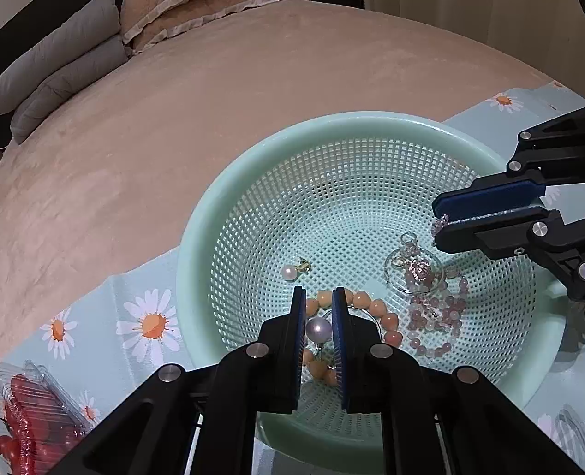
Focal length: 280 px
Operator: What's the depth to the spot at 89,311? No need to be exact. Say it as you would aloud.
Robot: two hundred five millimetres
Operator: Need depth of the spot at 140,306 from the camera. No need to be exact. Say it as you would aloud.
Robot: two hundred four millimetres
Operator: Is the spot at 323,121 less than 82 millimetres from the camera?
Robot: no
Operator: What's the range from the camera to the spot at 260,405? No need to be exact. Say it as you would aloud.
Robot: seventy millimetres
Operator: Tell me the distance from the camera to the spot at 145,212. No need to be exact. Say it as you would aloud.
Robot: two hundred sixty-six millimetres
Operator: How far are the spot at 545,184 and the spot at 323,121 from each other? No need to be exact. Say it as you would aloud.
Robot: one hundred forty-six millimetres
